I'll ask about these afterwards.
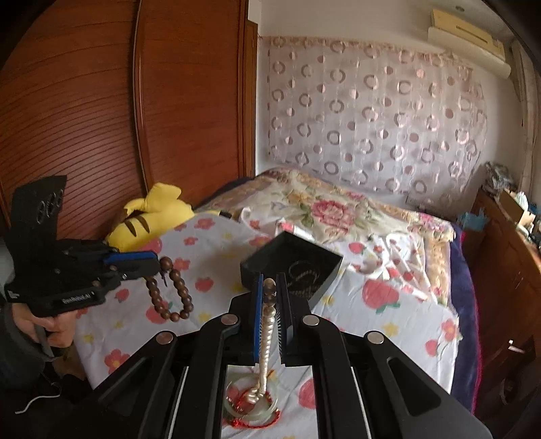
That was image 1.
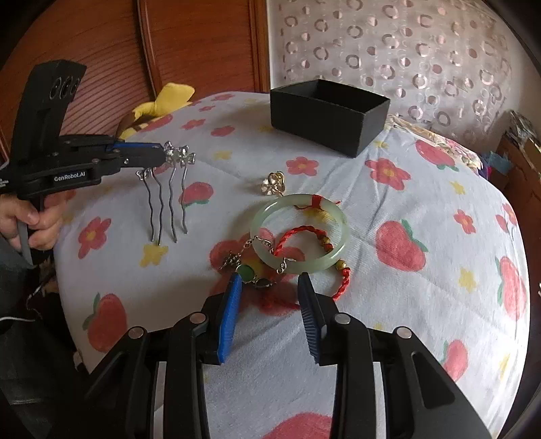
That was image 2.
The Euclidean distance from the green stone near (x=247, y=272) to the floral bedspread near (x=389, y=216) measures 0.13 meters.
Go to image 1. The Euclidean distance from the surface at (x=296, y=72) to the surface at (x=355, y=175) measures 1.22 meters.
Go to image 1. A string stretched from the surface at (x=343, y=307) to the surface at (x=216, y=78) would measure 1.23 meters.
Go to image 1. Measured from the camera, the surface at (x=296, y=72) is 1.66 meters away.
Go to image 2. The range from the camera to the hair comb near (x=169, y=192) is 0.19 meters.
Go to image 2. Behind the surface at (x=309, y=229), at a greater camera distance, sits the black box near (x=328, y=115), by 0.05 meters.
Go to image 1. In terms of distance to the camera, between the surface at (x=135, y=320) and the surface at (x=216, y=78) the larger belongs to the surface at (x=216, y=78).
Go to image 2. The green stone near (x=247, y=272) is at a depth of 0.13 meters.
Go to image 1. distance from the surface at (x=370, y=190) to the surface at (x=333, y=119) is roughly 0.79 meters
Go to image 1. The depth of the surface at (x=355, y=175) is 1.93 meters.
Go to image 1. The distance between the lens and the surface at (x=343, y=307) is 0.32 meters.
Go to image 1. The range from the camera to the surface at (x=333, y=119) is 1.77 meters.
